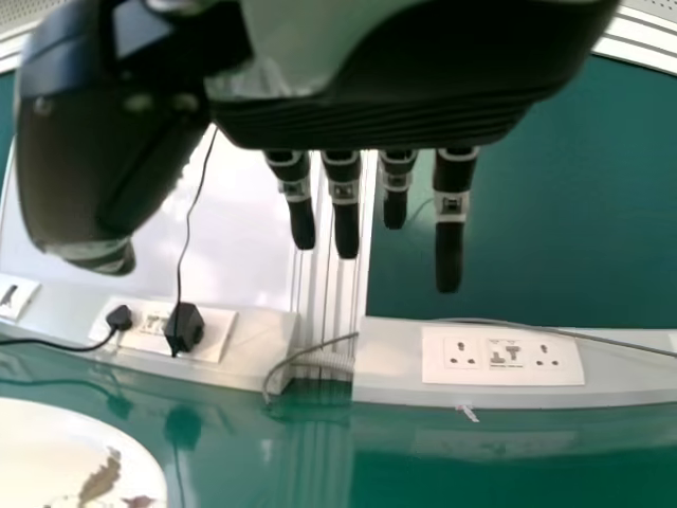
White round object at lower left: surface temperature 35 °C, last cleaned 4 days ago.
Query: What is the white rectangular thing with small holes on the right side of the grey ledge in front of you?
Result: It is a power socket panel.
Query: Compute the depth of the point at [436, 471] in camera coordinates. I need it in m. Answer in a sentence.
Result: The point at [436, 471] sits about 0.305 m away.
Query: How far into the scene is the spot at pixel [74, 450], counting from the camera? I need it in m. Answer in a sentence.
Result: I'd estimate 0.240 m.
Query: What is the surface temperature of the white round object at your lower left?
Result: 35 °C
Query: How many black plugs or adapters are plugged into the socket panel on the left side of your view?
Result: Two
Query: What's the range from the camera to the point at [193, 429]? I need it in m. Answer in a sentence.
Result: The point at [193, 429] sits about 0.348 m away.
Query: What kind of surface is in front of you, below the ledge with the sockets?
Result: A shiny green surface
